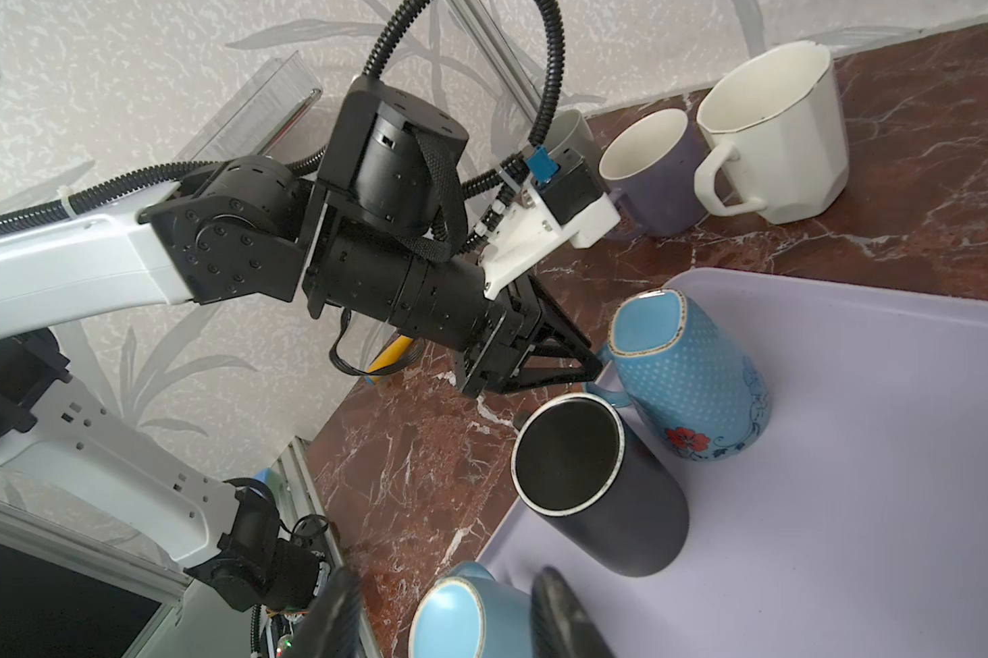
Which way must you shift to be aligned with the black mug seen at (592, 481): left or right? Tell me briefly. Easy: right.
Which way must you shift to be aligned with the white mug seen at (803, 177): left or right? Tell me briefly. Easy: right.
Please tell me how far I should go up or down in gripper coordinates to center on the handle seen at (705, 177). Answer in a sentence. It's 1.0 inches up.
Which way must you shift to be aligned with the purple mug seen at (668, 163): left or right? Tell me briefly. Easy: right.
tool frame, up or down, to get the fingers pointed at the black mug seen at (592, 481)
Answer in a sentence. Go down.
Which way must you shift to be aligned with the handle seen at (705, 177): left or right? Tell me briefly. Easy: right.
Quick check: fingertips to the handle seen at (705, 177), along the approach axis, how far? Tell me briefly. Still 11.4 inches.
